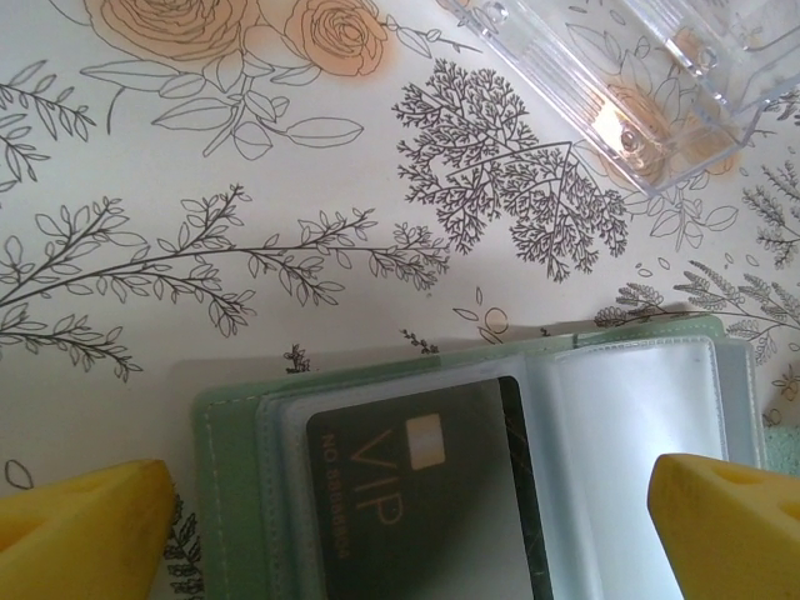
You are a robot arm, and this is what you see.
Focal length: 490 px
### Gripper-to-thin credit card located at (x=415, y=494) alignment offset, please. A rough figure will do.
right: 0 cm, then down: 1 cm

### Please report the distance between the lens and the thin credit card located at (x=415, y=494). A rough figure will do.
roughly 10 cm

